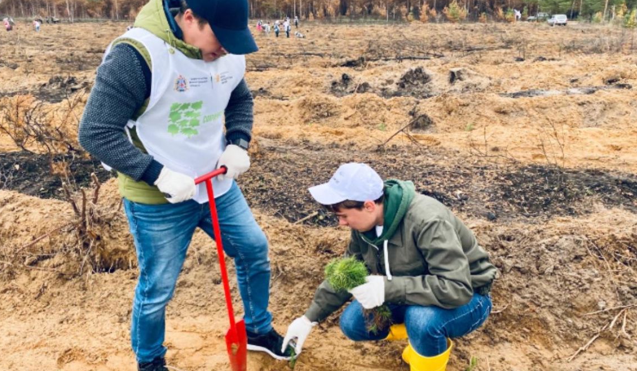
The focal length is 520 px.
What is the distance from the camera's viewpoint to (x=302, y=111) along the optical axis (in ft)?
25.4

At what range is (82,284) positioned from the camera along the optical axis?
3391mm

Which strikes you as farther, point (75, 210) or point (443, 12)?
point (443, 12)

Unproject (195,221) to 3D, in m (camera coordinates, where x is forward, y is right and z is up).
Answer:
(2.27, -0.54, -0.16)

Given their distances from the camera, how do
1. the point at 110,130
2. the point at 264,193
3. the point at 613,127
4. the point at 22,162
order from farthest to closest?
the point at 613,127
the point at 22,162
the point at 264,193
the point at 110,130

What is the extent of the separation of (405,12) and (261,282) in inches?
1612

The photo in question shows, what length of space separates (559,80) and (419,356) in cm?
857

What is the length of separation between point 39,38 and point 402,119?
22.2 meters

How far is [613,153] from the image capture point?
18.4ft

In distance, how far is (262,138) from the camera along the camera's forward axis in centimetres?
627

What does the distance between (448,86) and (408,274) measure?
7887mm

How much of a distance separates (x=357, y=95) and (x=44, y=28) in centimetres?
2894

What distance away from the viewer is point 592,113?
7.25 m

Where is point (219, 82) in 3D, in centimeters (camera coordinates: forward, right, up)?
(208, -39, 41)

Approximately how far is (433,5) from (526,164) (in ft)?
135

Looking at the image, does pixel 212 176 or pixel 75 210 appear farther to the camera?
pixel 75 210

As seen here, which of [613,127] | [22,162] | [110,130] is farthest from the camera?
[613,127]

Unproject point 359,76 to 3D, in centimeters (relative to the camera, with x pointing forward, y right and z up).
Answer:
(1024, 81, 213)

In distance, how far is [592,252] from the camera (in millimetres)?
3157

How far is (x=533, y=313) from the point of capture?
2.95 meters

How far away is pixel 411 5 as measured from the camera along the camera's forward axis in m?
44.0

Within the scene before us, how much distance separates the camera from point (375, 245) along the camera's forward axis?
7.50 ft

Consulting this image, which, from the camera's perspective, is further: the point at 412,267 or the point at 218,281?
the point at 218,281
